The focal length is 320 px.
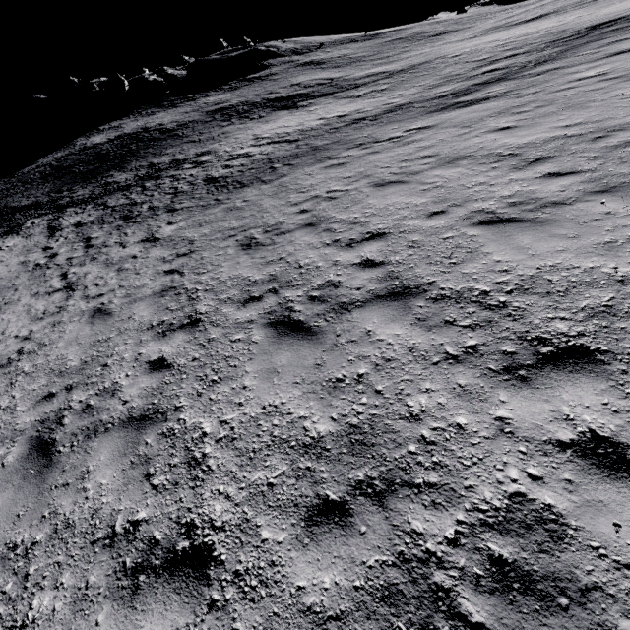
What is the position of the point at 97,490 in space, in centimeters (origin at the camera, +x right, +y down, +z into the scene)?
(-261, 211, 378)

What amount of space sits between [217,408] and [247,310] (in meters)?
2.13

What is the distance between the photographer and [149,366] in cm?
548

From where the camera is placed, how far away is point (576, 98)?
370 inches

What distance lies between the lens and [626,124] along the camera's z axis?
6.95 m

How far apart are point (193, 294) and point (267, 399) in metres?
4.07

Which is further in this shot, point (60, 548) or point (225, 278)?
point (225, 278)

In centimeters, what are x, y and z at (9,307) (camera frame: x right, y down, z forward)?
(-1073, -26, 1105)

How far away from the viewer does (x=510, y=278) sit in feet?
14.2

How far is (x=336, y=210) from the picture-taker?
838 centimetres

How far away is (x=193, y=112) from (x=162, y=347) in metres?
40.8

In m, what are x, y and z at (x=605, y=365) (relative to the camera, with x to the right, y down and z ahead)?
(2.77, 0.48, 3.00)

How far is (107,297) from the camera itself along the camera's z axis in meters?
8.74

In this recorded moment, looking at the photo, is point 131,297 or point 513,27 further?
point 513,27

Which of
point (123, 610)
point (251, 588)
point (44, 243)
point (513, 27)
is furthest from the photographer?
point (513, 27)

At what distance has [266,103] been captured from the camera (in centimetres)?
3178

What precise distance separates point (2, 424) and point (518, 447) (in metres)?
7.81

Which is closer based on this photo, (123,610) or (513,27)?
(123,610)

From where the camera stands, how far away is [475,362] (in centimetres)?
347

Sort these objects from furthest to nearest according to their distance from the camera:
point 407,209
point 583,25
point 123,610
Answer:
point 583,25 → point 407,209 → point 123,610

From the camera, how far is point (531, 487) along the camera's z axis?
2.46 metres

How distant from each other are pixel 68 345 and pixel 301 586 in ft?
24.4

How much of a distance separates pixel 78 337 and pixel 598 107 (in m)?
14.3
